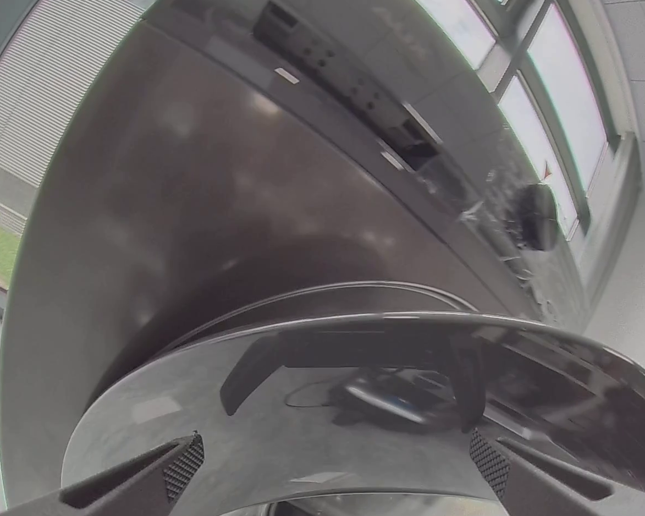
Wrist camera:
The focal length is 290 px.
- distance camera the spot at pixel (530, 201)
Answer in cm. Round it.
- 20 centimetres
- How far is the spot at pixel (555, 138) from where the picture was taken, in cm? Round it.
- 132 centimetres
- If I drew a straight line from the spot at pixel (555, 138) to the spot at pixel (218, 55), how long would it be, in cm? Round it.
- 195 centimetres
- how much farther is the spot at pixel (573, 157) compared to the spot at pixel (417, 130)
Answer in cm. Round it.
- 126 centimetres
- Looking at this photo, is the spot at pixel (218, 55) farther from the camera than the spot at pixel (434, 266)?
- no
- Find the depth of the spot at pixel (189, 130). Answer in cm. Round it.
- 12 centimetres
